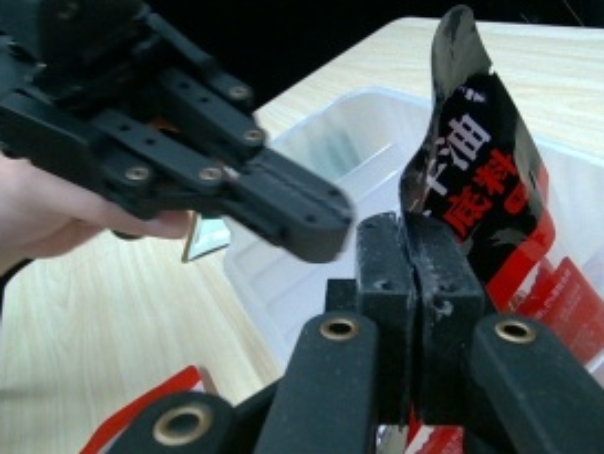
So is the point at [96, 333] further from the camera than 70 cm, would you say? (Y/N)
N
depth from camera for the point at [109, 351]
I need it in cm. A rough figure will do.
It's about 39 cm away.
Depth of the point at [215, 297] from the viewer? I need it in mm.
The point at [215, 297] sits about 375 mm away.
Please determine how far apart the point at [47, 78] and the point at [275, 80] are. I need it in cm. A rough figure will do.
approx 108 cm
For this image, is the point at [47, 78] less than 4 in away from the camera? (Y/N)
N
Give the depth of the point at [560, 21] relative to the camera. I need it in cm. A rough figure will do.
Looks like 122 cm.
